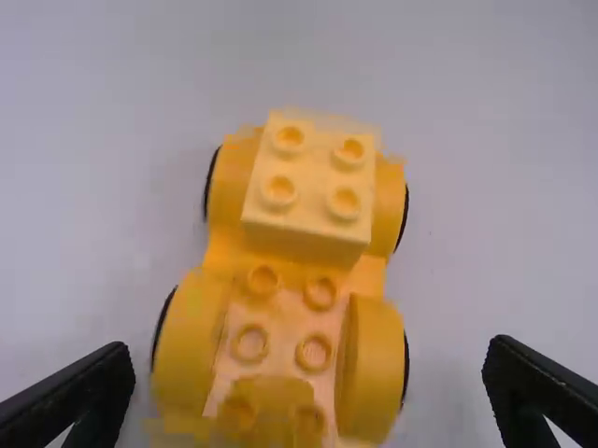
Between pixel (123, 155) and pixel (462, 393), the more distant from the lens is pixel (123, 155).
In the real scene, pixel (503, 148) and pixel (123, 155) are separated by 6 inches, point to point.
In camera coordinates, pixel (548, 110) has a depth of 7 inches.
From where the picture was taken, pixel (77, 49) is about 6 inches away.
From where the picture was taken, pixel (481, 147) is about 6 inches away.
